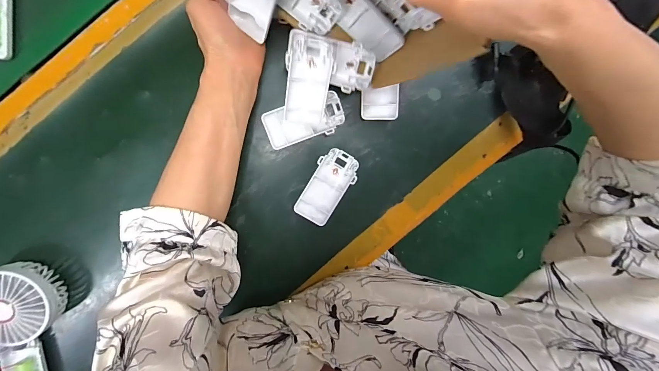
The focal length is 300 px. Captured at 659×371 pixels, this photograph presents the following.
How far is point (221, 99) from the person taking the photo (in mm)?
296

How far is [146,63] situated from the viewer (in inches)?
13.52

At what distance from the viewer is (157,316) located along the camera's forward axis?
24.8cm

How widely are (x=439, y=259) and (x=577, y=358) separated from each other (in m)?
1.100

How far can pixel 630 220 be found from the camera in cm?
22.6

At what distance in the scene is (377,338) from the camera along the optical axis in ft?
0.816

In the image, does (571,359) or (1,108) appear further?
(1,108)

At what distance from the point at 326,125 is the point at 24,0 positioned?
36.6cm

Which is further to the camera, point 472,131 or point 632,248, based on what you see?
point 472,131

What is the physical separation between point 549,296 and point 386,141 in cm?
23.4

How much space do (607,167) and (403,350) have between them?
22.1 centimetres

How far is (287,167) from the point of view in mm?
393

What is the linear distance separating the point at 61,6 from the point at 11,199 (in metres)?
0.234

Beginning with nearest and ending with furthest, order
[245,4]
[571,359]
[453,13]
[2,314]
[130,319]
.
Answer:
[453,13], [571,359], [130,319], [245,4], [2,314]

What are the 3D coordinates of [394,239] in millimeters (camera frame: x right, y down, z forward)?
(89, 73, 416)

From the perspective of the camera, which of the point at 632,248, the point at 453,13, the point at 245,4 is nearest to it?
the point at 453,13

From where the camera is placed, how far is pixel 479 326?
9.15 inches

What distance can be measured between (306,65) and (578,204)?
0.974ft

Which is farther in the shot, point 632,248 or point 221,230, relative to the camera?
point 221,230

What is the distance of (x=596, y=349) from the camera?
7.56 inches

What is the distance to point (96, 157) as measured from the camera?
1.174 feet

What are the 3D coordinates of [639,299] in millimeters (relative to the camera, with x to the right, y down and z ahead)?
(203, 75, 199)

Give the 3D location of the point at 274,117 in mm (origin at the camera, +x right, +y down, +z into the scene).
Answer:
(-65, -81, 361)
